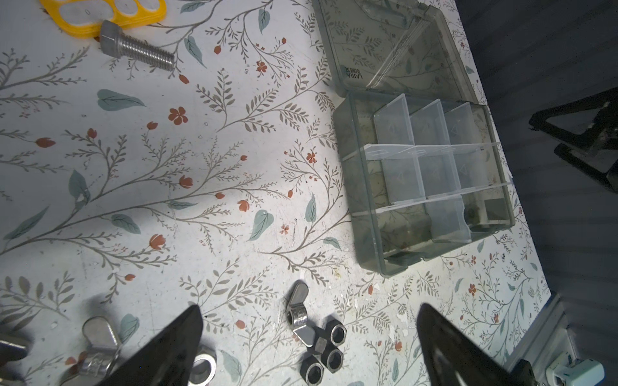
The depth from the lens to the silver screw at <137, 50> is 191 mm.
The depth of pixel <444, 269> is 339 mm.
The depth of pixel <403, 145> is 258 mm.
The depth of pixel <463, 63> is 461 mm.
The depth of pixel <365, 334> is 261 mm.
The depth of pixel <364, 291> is 269 mm.
